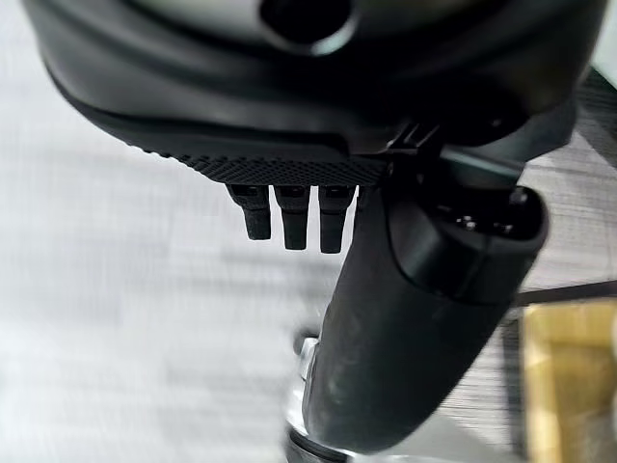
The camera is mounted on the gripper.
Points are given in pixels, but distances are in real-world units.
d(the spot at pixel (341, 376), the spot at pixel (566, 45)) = 0.08 metres.
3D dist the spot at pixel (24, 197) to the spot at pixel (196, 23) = 0.81 metres.
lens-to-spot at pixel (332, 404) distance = 0.09 metres.
